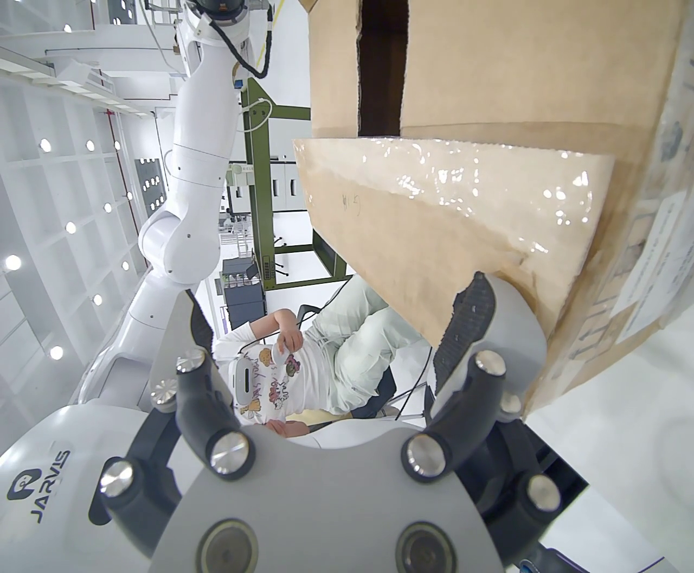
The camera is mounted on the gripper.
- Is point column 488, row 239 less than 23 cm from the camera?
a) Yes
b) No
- a
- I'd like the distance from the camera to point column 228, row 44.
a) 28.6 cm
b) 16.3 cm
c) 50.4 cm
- a
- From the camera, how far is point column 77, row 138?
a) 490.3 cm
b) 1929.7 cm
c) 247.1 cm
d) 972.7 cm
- a
